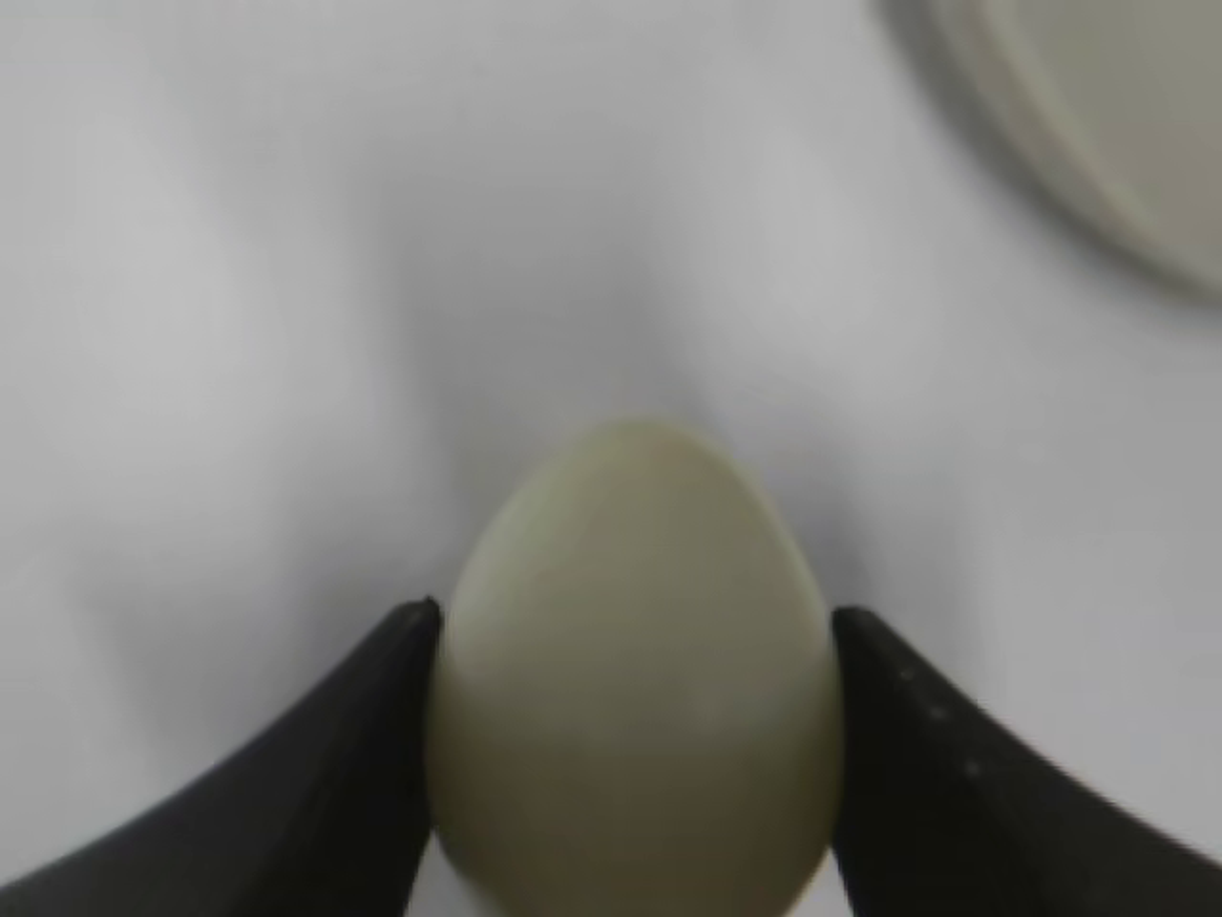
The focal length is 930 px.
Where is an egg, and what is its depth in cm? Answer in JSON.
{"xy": [634, 740], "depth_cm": 9.5}
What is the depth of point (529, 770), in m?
0.097
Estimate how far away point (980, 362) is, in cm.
18.0
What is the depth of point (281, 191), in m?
0.149
